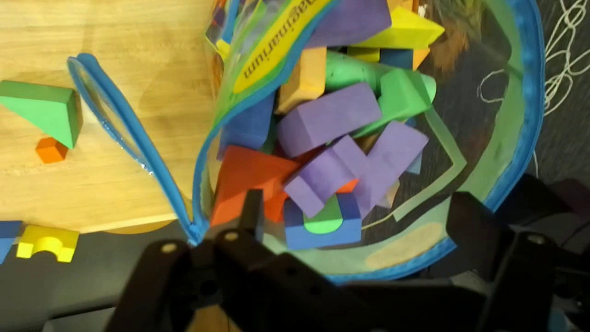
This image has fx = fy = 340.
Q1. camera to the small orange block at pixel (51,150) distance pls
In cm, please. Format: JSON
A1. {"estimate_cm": 45.0}

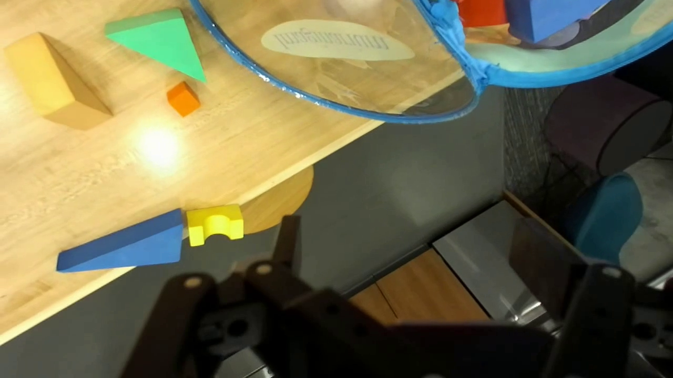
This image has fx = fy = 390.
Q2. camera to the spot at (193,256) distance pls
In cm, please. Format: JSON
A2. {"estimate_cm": 174.7}

